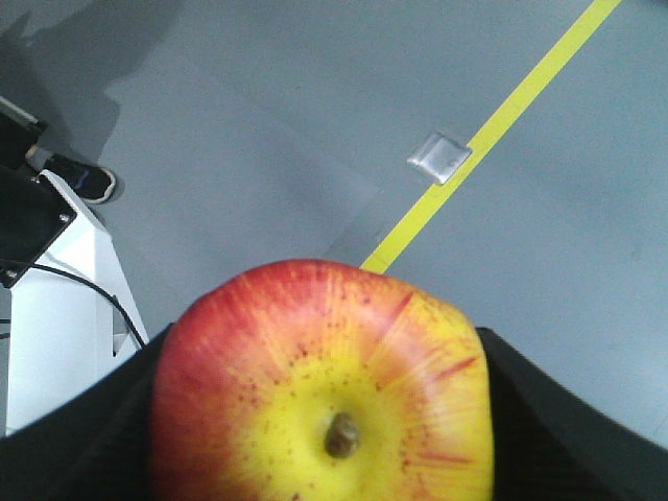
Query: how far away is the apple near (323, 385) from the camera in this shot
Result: About 0.092m
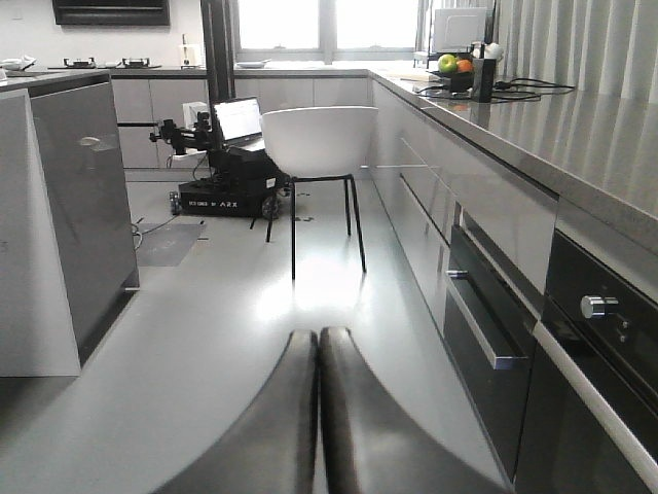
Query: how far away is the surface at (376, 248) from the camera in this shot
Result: About 2.735m
